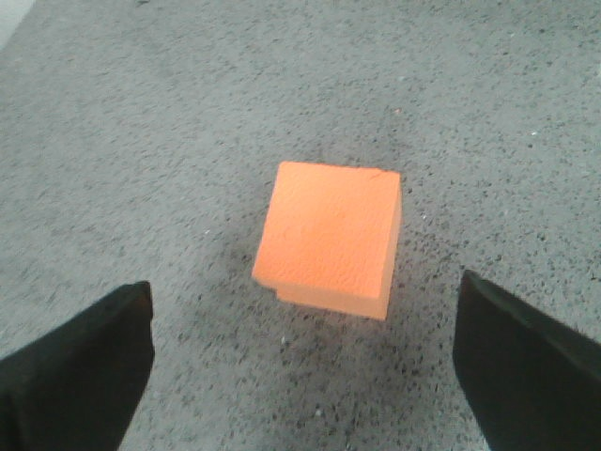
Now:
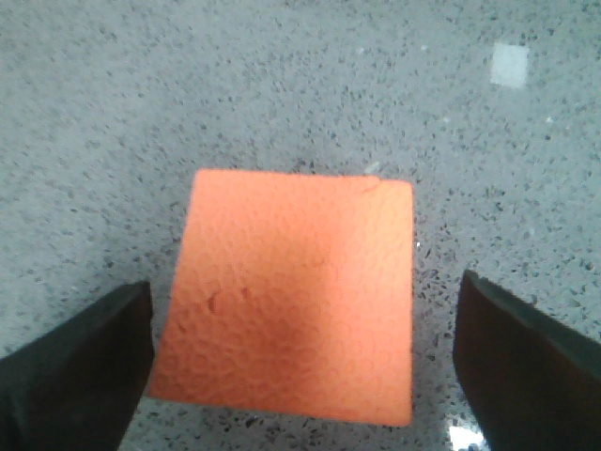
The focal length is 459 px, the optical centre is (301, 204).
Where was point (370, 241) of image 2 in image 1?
[371, 207]
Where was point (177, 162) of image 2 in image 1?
[270, 155]
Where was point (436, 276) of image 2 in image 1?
[433, 238]
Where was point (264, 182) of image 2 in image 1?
[316, 172]
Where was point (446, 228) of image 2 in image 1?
[445, 207]
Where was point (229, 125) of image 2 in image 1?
[305, 131]
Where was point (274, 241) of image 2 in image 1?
[319, 204]
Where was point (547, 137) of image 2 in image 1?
[530, 145]
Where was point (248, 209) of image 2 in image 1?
[306, 187]
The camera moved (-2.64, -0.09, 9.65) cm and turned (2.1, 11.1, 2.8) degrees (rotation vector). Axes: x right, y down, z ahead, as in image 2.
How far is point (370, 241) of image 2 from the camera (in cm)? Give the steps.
Match in image 1: (371, 207)
Lens distortion: small
With the camera's turn undone = (371, 207) rotated by (-2.1, -11.1, -2.8) degrees = (282, 223)
Parallax in x = 282 − 370 = -88 px
Pixels from centre = 282 − 301 = -19 px
Depth = (focal length × move right − pixels from centre × move ahead) ÷ parallax = (459 × (-2.64) − (-19) × 9.65) ÷ (-88) = (-1211.76 − (-183.35)) ÷ (-88) = -1028.41 ÷ (-88) = 11.7 cm
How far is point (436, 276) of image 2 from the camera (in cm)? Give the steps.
Match in image 1: (433, 238)
Lens distortion: small
With the camera's turn undone = (433, 238) rotated by (-2.1, -11.1, -2.8) degrees = (343, 249)
Parallax in x = 343 − 436 = -93 px
Pixels from centre = 343 − 301 = 42 px
Depth = (focal length × move right − pixels from centre × move ahead) ÷ parallax = (459 × (-2.64) − 42 × 9.65) ÷ (-93) = (-1211.76 − 405.3) ÷ (-93) = -1617.06 ÷ (-93) = 17.4 cm
